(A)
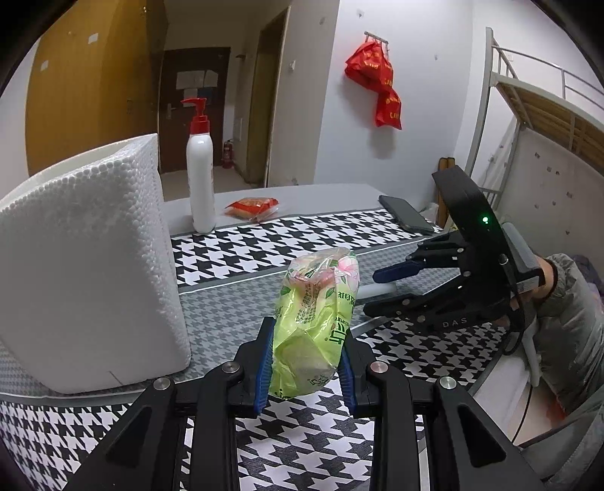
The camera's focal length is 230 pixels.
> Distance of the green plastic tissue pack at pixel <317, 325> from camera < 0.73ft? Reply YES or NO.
YES
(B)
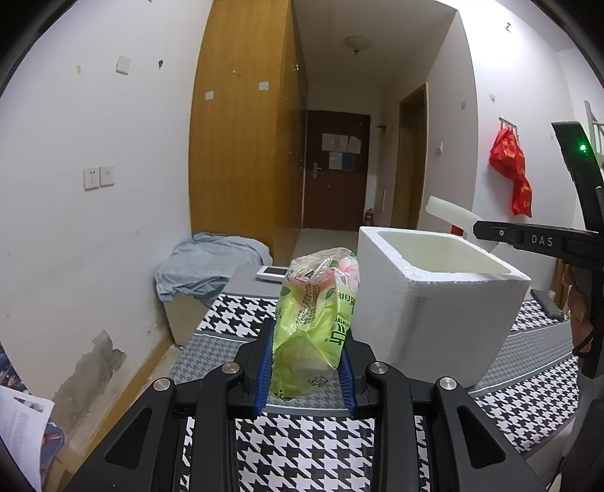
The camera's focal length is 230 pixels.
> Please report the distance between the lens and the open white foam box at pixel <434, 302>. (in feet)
0.5ft
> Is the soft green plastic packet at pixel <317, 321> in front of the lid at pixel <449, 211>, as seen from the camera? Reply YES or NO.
YES
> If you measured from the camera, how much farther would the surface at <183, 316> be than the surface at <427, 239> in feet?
2.6ft
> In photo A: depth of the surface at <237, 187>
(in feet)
8.7ft
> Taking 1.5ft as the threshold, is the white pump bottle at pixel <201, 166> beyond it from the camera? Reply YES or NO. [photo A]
NO
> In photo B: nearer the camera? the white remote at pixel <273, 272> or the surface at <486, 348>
The surface at <486, 348>
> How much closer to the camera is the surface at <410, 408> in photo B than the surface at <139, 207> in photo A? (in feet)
0.1ft
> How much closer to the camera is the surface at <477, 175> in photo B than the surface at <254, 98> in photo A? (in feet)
3.4ft
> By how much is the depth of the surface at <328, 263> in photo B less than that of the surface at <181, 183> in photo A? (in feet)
8.4ft
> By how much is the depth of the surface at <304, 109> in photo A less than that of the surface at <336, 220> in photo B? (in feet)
8.7ft
